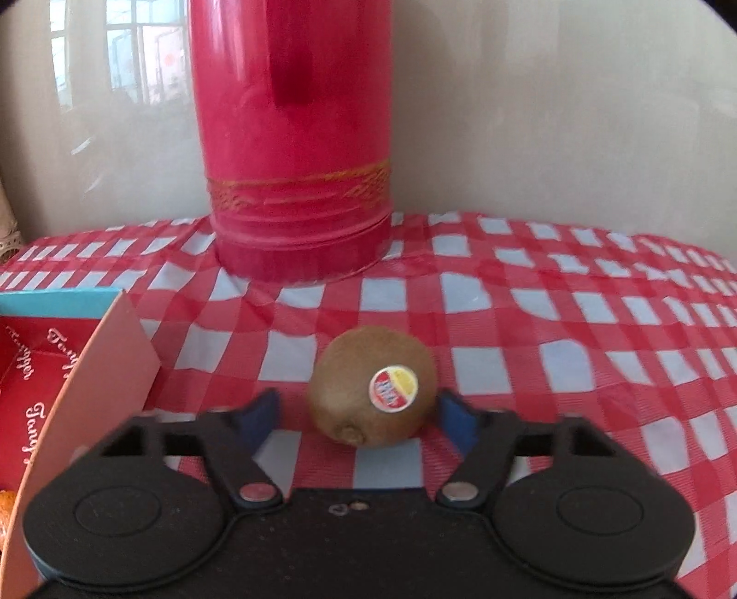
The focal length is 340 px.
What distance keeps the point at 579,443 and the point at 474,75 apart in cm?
32.4

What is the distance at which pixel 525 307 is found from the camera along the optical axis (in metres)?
0.215

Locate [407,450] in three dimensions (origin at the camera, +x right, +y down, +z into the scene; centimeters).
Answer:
(2.1, 6.2, 14.4)

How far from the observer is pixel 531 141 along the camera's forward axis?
0.291 metres

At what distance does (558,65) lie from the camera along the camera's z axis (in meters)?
0.233

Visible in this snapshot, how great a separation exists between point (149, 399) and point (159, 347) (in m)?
0.039

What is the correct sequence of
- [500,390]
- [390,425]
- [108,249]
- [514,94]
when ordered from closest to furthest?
[390,425] → [500,390] → [514,94] → [108,249]

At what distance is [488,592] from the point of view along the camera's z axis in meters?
0.033

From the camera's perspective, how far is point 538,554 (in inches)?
1.46

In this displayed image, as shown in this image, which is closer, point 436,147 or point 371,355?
point 371,355

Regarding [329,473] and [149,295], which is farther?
[149,295]

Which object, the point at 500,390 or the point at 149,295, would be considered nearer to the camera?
the point at 500,390

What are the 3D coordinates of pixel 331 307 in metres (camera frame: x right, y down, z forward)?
(-0.018, -0.003, 0.218)

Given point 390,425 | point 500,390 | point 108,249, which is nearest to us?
point 390,425

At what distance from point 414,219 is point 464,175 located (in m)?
0.080

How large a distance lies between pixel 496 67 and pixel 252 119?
24.4 cm

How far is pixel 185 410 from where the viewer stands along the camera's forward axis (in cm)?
15.7

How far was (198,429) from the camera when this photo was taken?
0.078 m

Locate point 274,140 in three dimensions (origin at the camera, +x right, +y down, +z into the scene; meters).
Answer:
(-0.049, -0.099, 0.176)

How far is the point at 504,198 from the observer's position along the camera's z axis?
1.098 feet

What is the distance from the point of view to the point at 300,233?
0.214 metres

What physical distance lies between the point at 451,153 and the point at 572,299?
0.188 meters

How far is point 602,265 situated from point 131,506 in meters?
0.355
